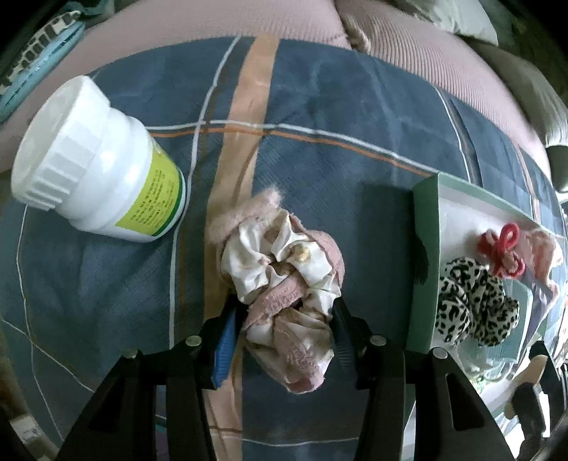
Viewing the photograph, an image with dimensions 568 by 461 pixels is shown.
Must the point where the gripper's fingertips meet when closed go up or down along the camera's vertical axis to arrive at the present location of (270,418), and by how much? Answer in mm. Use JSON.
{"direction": "down", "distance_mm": 72}

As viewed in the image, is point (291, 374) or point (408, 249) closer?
point (291, 374)

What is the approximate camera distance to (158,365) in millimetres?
62

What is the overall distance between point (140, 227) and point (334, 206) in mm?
103

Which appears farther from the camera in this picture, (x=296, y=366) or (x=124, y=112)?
(x=124, y=112)

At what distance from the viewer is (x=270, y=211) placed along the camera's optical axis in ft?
0.354

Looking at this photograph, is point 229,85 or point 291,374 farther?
point 229,85

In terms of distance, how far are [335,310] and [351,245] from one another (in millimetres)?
39

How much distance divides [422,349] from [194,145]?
189 millimetres

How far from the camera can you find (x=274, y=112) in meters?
0.124

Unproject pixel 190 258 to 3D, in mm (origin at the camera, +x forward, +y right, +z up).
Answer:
(111, -50, -8)

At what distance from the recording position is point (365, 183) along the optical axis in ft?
0.401

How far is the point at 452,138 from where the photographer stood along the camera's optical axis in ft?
0.456

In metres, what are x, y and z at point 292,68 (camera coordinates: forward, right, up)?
(0.133, 0.008, 0.140)

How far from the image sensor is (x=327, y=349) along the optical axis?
9.1 cm

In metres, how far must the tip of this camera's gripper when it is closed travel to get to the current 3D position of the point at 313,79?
0.163

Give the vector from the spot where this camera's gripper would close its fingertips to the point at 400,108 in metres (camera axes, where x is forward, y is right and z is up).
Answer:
(0.006, 0.098, 0.147)

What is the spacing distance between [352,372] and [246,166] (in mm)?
114

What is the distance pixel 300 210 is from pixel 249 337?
70 mm

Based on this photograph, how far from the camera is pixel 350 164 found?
123 millimetres

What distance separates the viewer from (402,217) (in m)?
0.123

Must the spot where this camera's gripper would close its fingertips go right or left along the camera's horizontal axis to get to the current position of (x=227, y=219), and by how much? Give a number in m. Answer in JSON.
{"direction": "left", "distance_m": 0.029}

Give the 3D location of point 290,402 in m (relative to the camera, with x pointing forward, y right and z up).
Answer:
(0.104, 0.005, -0.094)

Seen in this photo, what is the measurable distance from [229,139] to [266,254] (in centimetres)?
7.4

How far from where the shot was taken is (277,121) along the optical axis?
0.404 feet
